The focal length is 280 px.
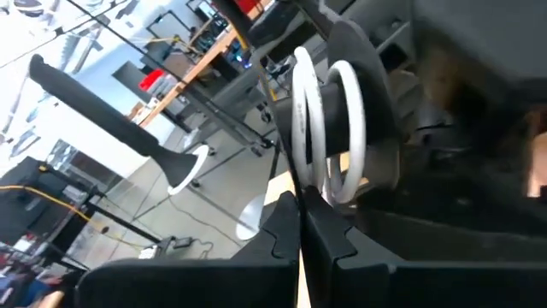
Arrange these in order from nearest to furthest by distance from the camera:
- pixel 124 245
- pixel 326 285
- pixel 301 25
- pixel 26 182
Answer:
pixel 326 285 → pixel 301 25 → pixel 26 182 → pixel 124 245

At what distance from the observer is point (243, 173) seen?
2.750m

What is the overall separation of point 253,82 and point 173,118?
1698mm

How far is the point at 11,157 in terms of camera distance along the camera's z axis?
170.47 inches

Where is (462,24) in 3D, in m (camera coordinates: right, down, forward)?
(0.059, -0.042, 0.086)

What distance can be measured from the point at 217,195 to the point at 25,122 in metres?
4.051

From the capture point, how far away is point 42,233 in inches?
80.72

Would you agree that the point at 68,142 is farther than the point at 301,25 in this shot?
Yes

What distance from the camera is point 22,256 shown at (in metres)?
2.019

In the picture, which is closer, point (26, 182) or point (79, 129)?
point (26, 182)

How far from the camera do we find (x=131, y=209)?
4.662m

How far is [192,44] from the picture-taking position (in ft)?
7.705

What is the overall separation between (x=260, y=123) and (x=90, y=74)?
3257 mm

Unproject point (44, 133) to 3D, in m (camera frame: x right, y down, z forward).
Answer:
(-3.968, -0.391, 4.689)

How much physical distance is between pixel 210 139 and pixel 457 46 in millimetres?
4348

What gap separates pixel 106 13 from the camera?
4.339 metres

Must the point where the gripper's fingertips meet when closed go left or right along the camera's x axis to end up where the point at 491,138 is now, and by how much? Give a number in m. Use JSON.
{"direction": "right", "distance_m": 0.083}

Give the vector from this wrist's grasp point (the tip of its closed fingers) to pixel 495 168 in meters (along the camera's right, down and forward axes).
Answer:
(0.083, -0.014, 0.007)

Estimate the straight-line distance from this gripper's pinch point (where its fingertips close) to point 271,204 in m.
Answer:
0.564

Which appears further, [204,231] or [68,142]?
[68,142]

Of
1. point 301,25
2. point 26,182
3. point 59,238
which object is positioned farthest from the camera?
point 59,238

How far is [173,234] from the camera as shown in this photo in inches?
117.73

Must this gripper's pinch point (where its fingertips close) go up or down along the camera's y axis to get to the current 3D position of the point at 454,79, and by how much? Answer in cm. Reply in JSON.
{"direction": "up", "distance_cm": 4.8}

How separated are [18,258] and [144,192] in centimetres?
280.9

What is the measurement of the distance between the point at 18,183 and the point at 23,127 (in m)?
3.539

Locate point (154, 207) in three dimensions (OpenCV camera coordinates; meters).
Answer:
(-1.778, 0.742, 4.042)

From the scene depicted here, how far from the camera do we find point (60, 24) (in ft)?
12.022
